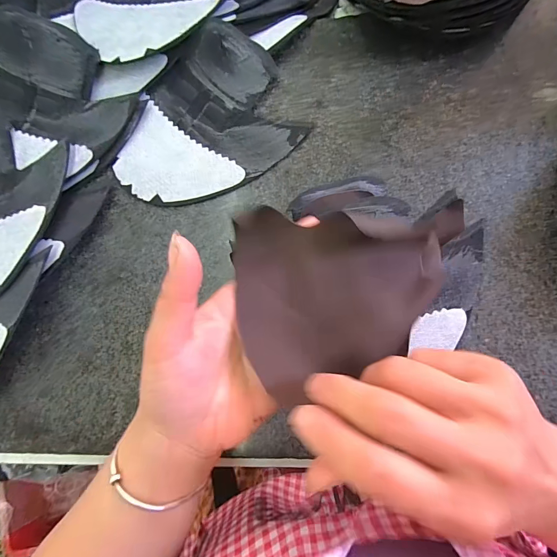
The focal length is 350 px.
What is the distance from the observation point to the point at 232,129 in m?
0.316

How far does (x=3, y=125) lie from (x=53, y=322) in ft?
0.616

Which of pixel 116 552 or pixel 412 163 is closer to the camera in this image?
pixel 116 552

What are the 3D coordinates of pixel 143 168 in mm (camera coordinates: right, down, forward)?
(-126, -103, 322)

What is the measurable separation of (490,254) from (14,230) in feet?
1.362

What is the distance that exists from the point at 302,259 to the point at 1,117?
319 millimetres

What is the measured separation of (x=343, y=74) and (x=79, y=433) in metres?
0.402

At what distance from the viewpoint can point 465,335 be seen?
0.939 feet

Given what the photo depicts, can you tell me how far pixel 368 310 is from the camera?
228 millimetres

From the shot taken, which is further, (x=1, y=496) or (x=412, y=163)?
(x=1, y=496)

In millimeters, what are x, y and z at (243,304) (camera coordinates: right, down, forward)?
(-22, 17, 219)

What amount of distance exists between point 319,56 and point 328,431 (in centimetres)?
31.8

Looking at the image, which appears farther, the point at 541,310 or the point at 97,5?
the point at 97,5

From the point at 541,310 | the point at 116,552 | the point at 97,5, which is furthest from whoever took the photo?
the point at 97,5

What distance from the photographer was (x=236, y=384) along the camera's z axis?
219 millimetres

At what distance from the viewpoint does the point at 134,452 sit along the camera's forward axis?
0.210 meters

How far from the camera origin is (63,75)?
1.041 feet

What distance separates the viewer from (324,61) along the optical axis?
318 mm

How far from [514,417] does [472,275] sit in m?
0.154

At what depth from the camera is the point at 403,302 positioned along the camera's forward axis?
22.8cm

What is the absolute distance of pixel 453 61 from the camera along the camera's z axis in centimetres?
30.8

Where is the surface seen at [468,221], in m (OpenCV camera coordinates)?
(0.163, -0.049, 0.296)

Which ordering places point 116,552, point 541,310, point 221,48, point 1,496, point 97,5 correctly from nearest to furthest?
point 116,552 < point 541,310 < point 221,48 < point 97,5 < point 1,496
